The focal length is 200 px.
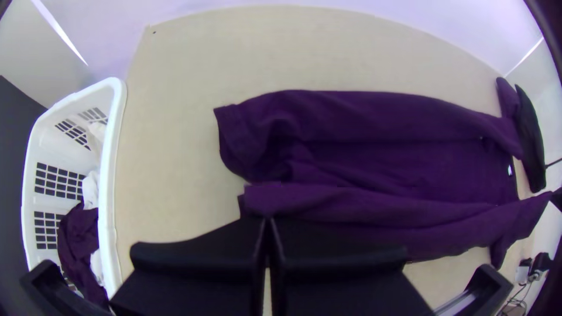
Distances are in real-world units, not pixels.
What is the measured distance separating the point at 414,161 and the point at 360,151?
3.20 inches

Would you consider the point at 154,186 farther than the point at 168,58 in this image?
No

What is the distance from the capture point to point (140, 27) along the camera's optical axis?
0.361 m

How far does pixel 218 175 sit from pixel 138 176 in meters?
0.101

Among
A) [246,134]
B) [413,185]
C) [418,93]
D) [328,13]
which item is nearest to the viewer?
[246,134]

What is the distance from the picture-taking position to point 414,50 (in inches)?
10.13

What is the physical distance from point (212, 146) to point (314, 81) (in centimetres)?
14.4

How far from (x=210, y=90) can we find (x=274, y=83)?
78 millimetres

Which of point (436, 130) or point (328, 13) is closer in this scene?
point (436, 130)

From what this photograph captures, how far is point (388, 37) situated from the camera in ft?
0.856

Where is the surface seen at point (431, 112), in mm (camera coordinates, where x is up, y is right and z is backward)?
(63, 211, -190)

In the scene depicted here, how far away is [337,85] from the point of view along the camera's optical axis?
0.230m

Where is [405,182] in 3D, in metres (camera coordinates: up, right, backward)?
(-0.024, 0.157, -0.188)

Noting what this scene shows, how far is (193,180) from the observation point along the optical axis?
0.665 feet

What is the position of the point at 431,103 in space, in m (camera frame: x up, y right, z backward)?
(0.076, 0.214, -0.190)

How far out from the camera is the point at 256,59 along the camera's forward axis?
24.0 cm

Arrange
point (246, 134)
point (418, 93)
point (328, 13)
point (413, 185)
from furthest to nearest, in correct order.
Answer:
point (328, 13)
point (418, 93)
point (413, 185)
point (246, 134)

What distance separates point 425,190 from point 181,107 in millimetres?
315

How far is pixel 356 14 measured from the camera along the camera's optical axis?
0.898ft

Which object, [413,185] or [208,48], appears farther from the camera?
[208,48]

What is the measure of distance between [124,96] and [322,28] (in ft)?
1.036

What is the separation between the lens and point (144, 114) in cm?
22.4

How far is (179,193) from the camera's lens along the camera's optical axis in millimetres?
199
